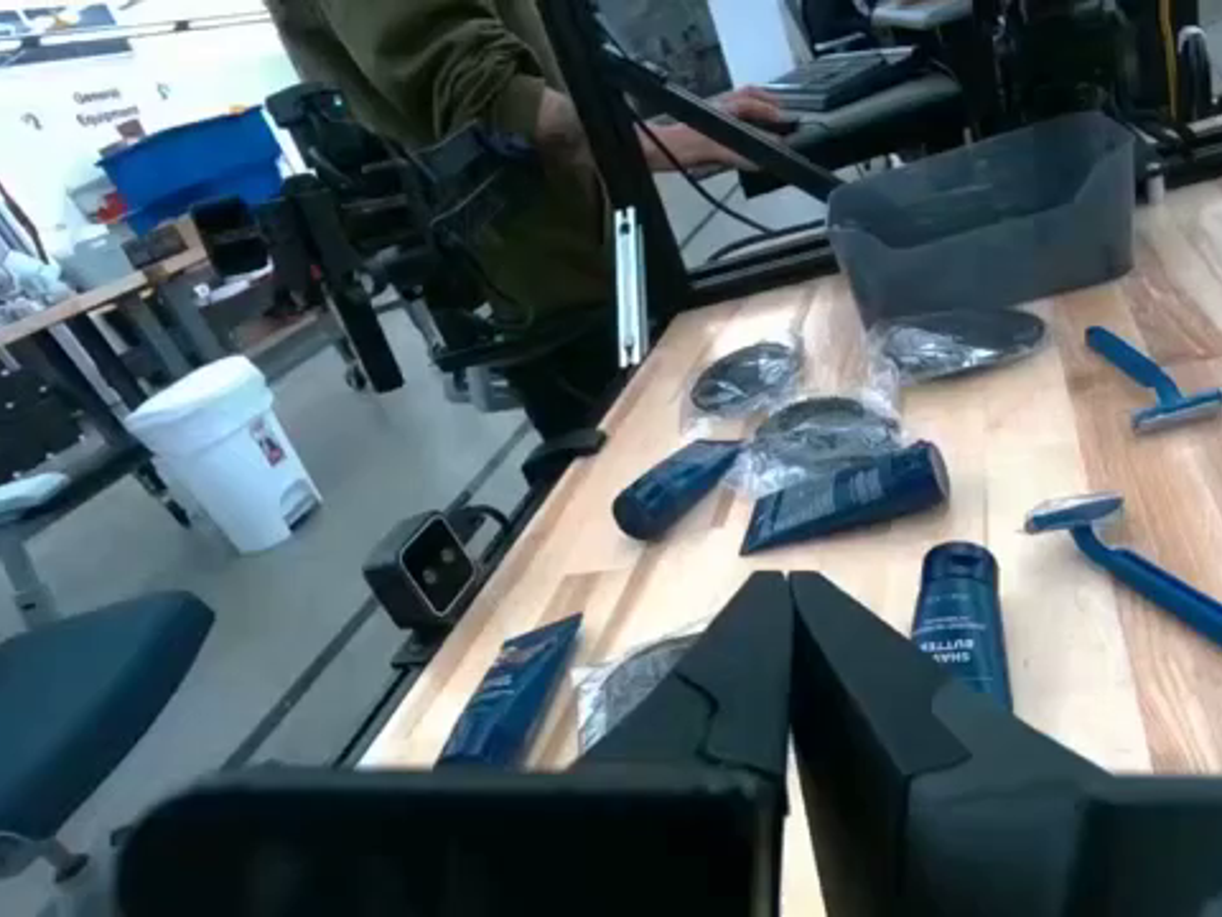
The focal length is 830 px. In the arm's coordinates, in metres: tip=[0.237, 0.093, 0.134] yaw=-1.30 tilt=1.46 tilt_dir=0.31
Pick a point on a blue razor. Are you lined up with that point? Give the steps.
Blue razor: at (1179, 408)
Going straight down, the gripper lands: below the picture
Gap right in the picture ≈ 0.166 m
Gap up in the picture ≈ 0.260 m
Picture right, in the arm's axes = (cos(yaw), sin(yaw)) = (cos(-1.30), sin(-1.30)) = (0.267, -0.964)
Picture up, in the arm's axes = (-sin(yaw), cos(yaw)) = (0.964, 0.267)
Move = gap right × picture right + gap up × picture up = 0.166 × (0.267, -0.964) + 0.260 × (0.964, 0.267) = (0.295, -0.091) m
Target = tip + move = (0.237, 0.093) + (0.295, -0.091) = (0.532, 0.002) m
Length of the move = √(0.295² + (-0.091)²) = 0.309 m
Lined up (within 0.02 m)? 0.309 ≥ 0.02, so no
